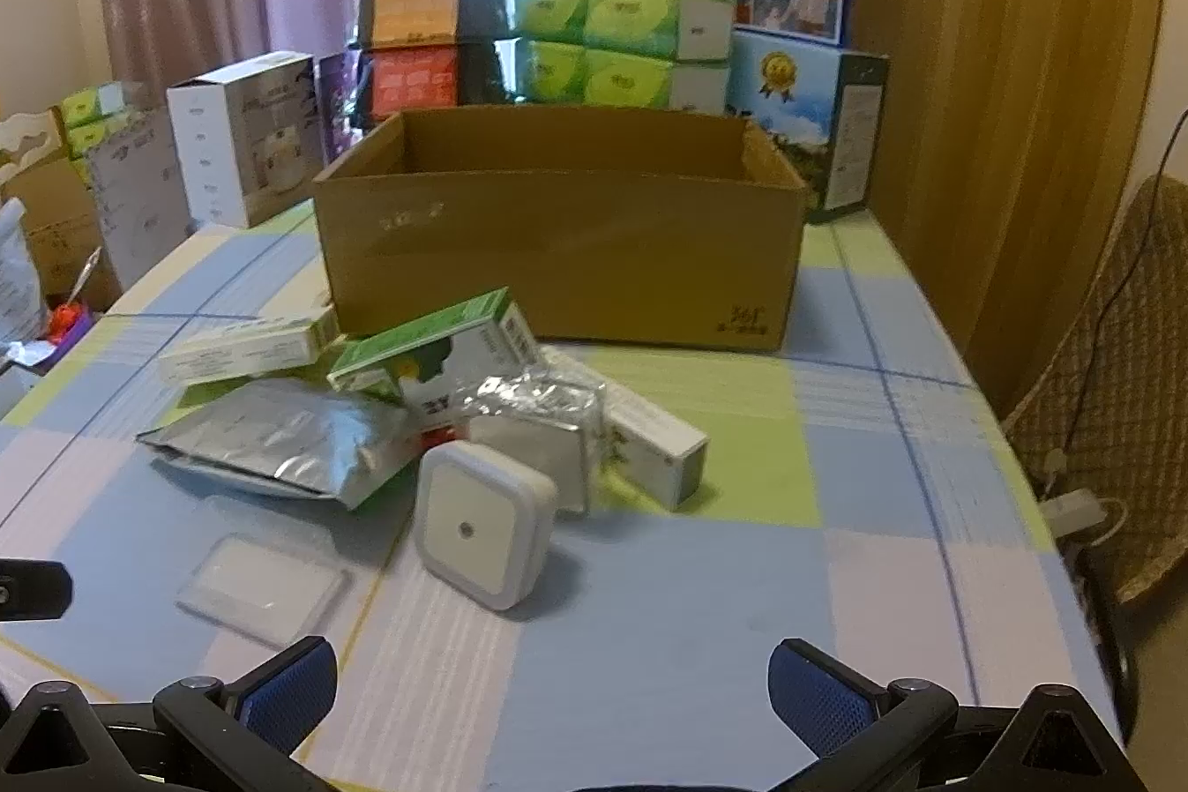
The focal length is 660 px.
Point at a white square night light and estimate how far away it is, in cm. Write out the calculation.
Position in the image: (485, 524)
Endpoints: (416, 495), (546, 555)
Size in pixels = √((546 − 416)² + (555 − 495)²) = 143 px
Real size ≈ 6.8 cm
Depth = focal length × real size ÷ size in pixels = 660 × 6.8 ÷ 143 = 31.4 cm
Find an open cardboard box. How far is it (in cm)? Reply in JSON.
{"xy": [564, 246], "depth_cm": 42.1}
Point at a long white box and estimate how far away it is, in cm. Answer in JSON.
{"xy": [247, 347], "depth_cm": 40.0}
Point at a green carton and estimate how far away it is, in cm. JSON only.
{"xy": [441, 352], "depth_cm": 33.3}
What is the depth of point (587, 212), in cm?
40.3
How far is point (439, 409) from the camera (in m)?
0.351
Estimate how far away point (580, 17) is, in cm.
55.8
